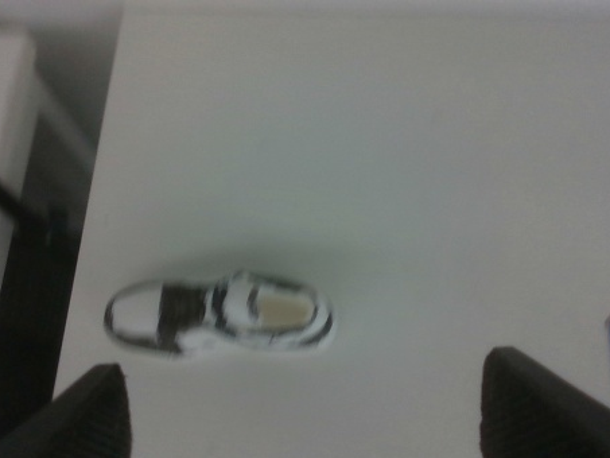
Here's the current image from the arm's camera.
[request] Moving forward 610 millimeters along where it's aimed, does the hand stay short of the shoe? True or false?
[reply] False
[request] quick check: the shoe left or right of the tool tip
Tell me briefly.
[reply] To center on the shoe, the arm must translate left.
